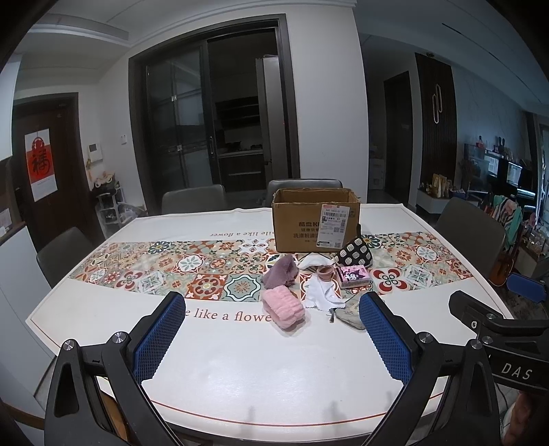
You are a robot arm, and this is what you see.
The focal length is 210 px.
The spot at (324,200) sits 2 ft from the camera.
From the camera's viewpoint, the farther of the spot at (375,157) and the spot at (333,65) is the spot at (375,157).
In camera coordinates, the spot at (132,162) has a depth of 6 ft.
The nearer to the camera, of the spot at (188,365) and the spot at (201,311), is the spot at (188,365).
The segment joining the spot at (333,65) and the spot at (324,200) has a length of 5 ft.
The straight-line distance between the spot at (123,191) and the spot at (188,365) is 7 ft.
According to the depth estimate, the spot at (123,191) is 6 ft from the camera.
